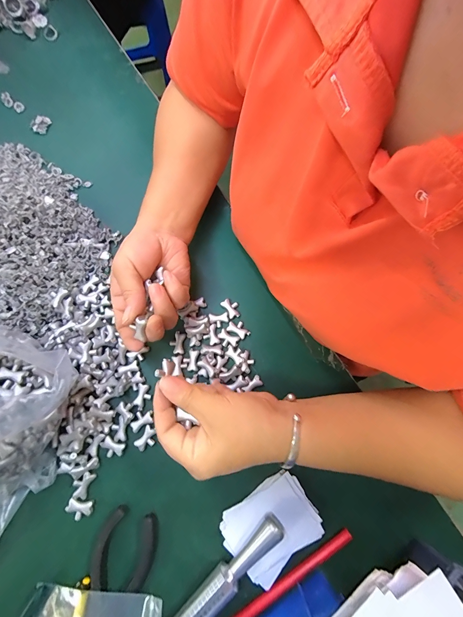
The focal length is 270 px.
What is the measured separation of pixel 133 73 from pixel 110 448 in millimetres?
517

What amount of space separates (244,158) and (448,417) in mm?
261

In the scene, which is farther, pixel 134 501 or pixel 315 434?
pixel 134 501

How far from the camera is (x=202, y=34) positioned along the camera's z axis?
218mm

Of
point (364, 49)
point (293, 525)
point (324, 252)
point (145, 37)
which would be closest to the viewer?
point (364, 49)

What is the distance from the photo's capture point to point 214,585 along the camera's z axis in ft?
0.764

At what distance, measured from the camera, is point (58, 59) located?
41.3 centimetres

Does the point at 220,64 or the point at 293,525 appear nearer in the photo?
the point at 220,64

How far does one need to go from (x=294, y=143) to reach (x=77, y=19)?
20.08 inches

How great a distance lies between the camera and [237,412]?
0.204 meters

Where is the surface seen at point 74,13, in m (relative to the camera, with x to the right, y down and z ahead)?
(-0.249, -0.468, 0.431)

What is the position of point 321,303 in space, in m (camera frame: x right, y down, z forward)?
(0.073, -0.004, 0.218)

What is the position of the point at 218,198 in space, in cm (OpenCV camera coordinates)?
(-1.7, -14.4, 35.4)

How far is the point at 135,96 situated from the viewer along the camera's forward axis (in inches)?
16.04

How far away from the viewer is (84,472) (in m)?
0.266

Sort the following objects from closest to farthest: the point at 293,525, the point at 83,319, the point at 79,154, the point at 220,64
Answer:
the point at 220,64 < the point at 293,525 < the point at 83,319 < the point at 79,154

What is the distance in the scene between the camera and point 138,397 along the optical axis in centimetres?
29.1

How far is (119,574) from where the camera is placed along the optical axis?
0.248m

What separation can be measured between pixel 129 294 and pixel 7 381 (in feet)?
0.456

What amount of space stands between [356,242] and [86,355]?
0.910 feet

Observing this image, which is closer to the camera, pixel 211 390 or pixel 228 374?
pixel 211 390

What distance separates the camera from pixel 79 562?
0.252 meters

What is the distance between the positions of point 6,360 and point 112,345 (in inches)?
3.60
